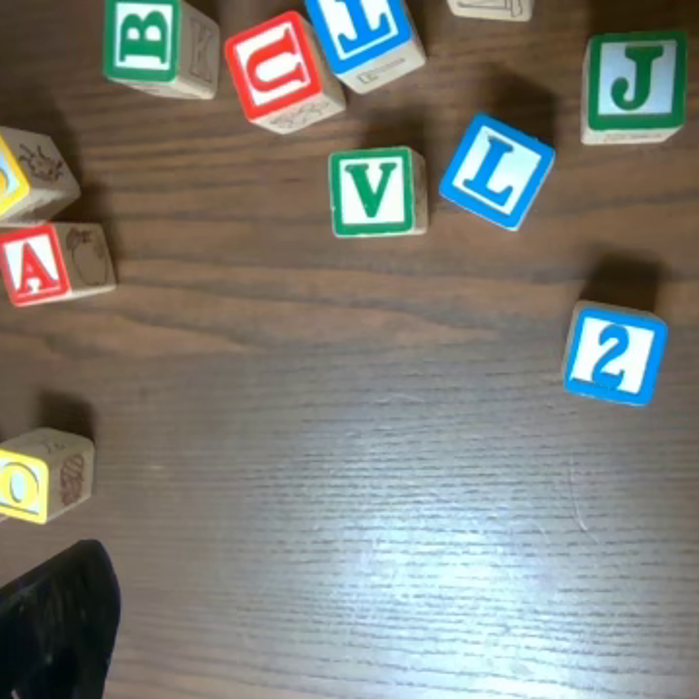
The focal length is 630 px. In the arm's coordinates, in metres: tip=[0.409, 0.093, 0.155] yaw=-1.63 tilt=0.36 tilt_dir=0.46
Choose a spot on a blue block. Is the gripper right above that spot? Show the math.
Blue block: pixel (620, 338)
Spot straight below the gripper: (494, 387)
Error right in the image ≈ 0.045 m
Error up in the image ≈ 0.024 m
Image right, in the arm's axes = (cos(yaw), sin(yaw)) = (cos(-1.63), sin(-1.63)) = (-0.059, -0.998)
Image up, in the arm's axes = (-sin(yaw), cos(yaw)) = (0.998, -0.059)
Move = error right × image right + error up × image up = 0.045 × (-0.059, -0.998) + 0.024 × (0.998, -0.059) = (0.021, -0.046) m
New position = tip + move = (0.409, 0.093) + (0.021, -0.046) = (0.430, 0.047) m
Distance to move = √(0.021² + (-0.046)²) = 0.051 m
Lined up (within 0.02 m)? 0.051 ≥ 0.02, so no
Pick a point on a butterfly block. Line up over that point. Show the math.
Butterfly block: pixel (41, 466)
Spot straight below the gripper: (494, 387)
Error right in the image ≈ -0.189 m
Error up in the image ≈ -0.038 m
Image right, in the arm's axes = (cos(yaw), sin(yaw)) = (cos(-1.63), sin(-1.63)) = (-0.059, -0.998)
Image up, in the arm's axes = (-sin(yaw), cos(yaw)) = (0.998, -0.059)
Move = error right × image right + error up × image up = -0.189 × (-0.059, -0.998) + (-0.038) × (0.998, -0.059) = (-0.027, 0.191) m
New position = tip + move = (0.409, 0.093) + (-0.027, 0.191) = (0.382, 0.284) m
Distance to move = √((-0.027)² + 0.191²) = 0.193 m
Lined up before the move (within 0.02 m)? 0.193 ≥ 0.02, so no
